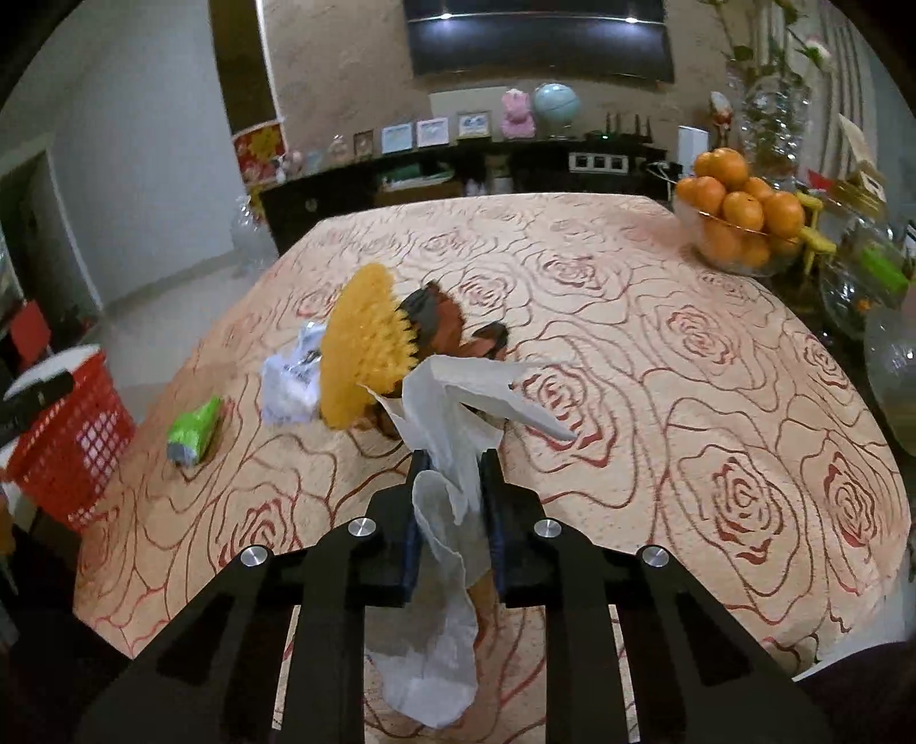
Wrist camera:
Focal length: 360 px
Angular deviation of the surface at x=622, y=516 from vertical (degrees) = 90
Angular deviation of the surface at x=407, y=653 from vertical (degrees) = 73
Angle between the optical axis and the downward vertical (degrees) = 49
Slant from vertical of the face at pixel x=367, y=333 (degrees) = 48
